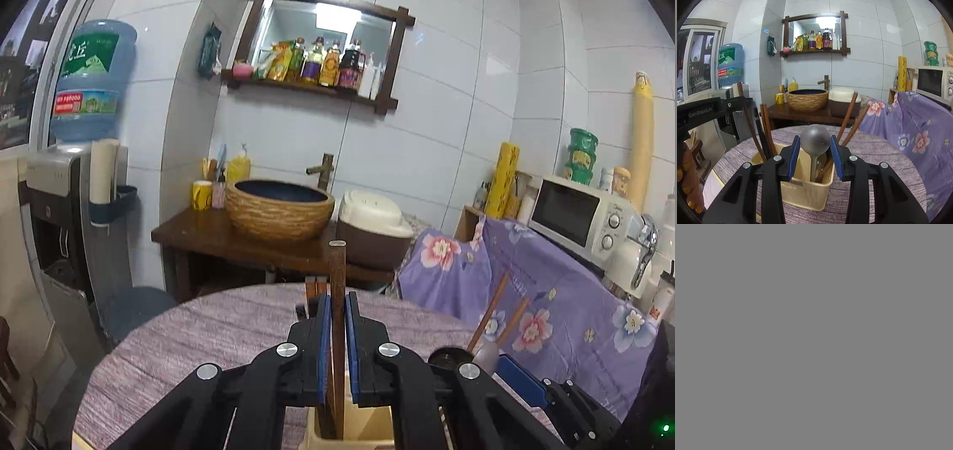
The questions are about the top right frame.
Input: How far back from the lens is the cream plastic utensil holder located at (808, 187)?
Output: As far as I can tell, the cream plastic utensil holder located at (808, 187) is 12.5 cm from the camera.
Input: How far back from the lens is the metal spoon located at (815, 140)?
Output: As far as I can tell, the metal spoon located at (815, 140) is 12.0 cm from the camera.
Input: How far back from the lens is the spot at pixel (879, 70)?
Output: As far as I can tell, the spot at pixel (879, 70) is 94.7 cm from the camera.
